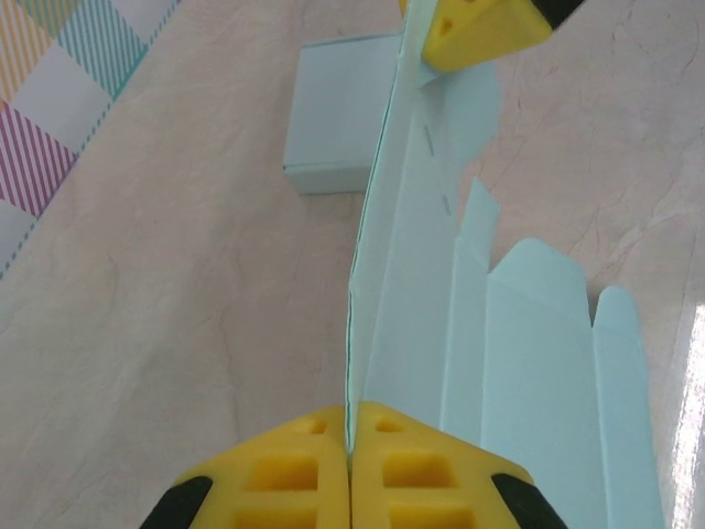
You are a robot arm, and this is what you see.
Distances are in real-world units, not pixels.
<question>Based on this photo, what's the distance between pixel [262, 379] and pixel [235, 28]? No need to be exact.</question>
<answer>Roughly 43 centimetres.</answer>
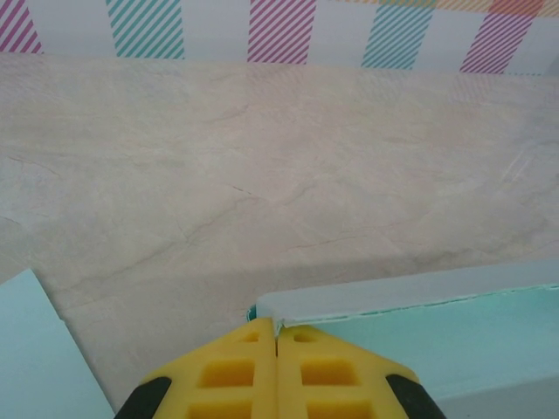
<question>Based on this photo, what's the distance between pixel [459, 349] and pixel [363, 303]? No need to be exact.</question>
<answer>Roughly 4 centimetres.</answer>
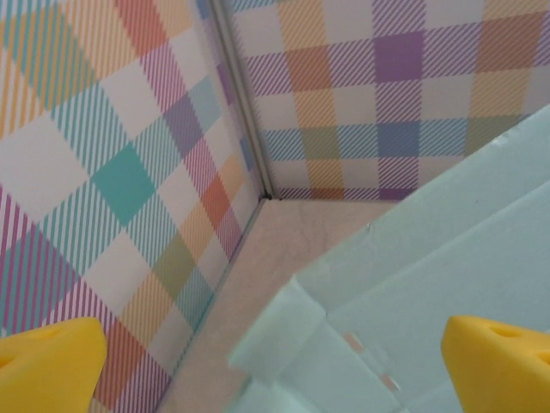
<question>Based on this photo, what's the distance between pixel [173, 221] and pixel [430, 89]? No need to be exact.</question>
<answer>Roughly 55 centimetres.</answer>
